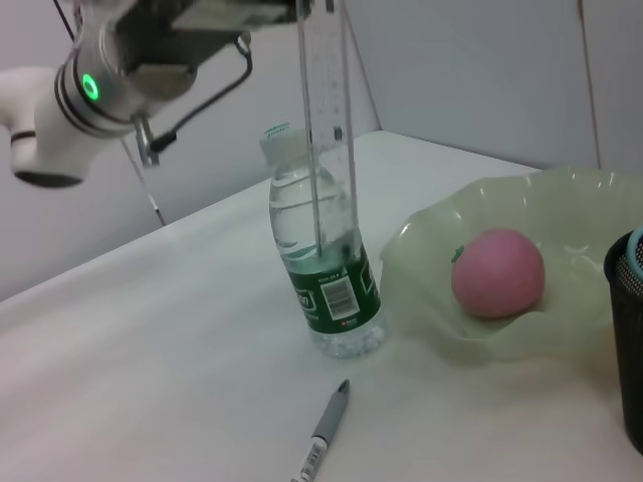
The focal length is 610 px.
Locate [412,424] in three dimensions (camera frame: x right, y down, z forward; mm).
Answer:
(53, 115, 385)

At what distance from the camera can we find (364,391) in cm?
42.5

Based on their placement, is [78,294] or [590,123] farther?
[78,294]

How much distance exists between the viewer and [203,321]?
57.9 cm

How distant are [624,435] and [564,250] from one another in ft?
0.623

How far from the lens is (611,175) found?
1.573ft

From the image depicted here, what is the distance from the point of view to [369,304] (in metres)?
0.444

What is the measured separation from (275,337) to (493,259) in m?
0.198

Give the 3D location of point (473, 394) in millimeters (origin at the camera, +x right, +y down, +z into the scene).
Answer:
(94, 97, 393)

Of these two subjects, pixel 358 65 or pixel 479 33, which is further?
pixel 358 65

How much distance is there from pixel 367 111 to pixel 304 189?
21.08 inches

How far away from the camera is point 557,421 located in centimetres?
35.6

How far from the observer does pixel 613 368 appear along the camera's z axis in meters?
0.378

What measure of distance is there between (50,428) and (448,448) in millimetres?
331

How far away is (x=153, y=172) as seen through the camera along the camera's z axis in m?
0.846

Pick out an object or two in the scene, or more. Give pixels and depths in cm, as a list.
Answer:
- bottle (322, 262): 41.9 cm

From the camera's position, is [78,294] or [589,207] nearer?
[589,207]

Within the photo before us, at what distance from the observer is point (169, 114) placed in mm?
827
